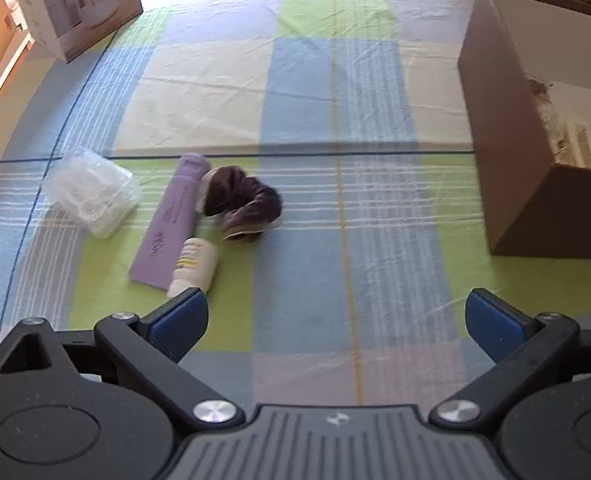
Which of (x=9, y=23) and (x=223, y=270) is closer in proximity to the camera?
(x=223, y=270)

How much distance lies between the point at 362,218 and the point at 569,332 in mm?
260

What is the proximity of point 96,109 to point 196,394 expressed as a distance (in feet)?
1.379

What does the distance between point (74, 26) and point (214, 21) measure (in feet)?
0.605

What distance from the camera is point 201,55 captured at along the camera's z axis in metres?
0.437

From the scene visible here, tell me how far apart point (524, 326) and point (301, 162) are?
288mm

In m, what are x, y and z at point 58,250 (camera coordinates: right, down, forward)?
(-0.209, 0.014, 0.323)

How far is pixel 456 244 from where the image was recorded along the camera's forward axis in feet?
1.052

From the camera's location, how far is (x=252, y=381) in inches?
10.75

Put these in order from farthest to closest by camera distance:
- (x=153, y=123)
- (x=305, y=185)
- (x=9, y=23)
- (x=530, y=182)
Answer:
(x=9, y=23) > (x=153, y=123) > (x=305, y=185) > (x=530, y=182)

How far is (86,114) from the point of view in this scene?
1.303 feet

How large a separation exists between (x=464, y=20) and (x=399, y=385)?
1.557 feet

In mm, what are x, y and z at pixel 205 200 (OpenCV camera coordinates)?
(-67, -28, 301)

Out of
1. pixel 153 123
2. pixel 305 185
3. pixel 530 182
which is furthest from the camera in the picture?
pixel 153 123

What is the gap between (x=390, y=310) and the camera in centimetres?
29.6

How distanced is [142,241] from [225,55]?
24.4 centimetres

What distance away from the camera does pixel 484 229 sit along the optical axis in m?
0.326

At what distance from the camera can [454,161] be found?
0.361 meters

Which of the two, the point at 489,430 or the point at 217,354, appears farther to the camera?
the point at 217,354

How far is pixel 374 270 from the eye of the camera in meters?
0.312

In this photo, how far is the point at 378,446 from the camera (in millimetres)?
55

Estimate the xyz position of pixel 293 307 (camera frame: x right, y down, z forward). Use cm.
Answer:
(-0.2, 4.9, 29.9)

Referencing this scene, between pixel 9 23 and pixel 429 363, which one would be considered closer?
pixel 429 363
